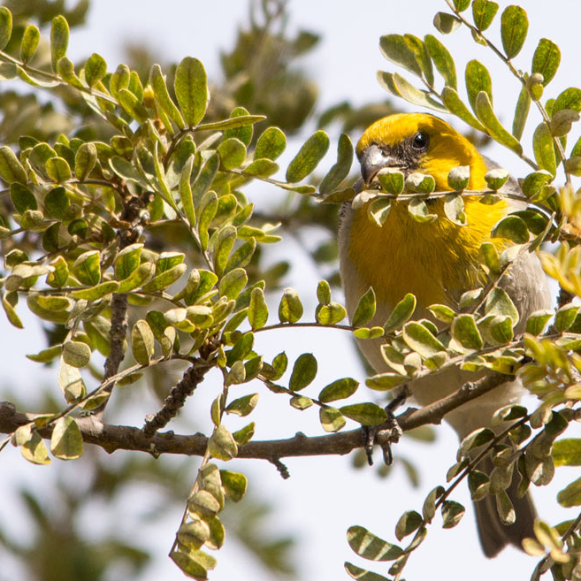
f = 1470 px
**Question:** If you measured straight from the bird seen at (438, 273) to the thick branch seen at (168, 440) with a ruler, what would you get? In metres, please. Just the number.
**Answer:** 0.166

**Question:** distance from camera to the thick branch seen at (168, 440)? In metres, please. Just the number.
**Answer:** 0.437

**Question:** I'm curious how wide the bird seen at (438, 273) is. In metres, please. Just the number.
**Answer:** 0.077

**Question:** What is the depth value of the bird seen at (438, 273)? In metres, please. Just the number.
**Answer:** 0.565

